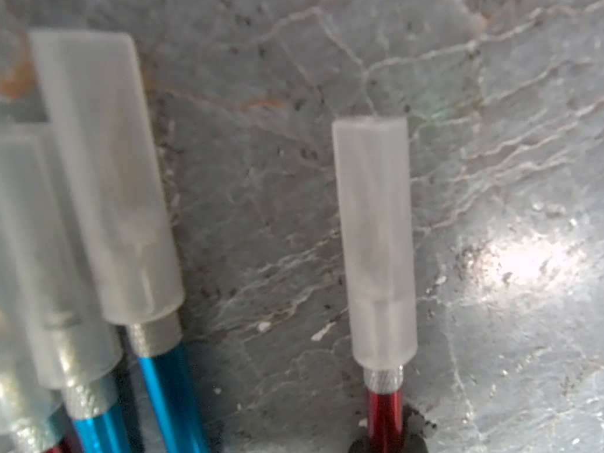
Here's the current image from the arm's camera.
- Tell me how far into the scene the thin metallic-red carving knife near x=383, y=415 sits, measured from the camera. A rough figure will do.
- 0.08 m.
- Let me know the depth of the spot at pixel x=399, y=281. A rough figure will do.
- 0.07 m.
- How far back from the lens is the spot at pixel x=596, y=201? A rough figure will do.
- 0.06 m.
- Tell me the distance from the viewpoint to the spot at pixel x=115, y=348. A rough figure will do.
- 0.08 m.
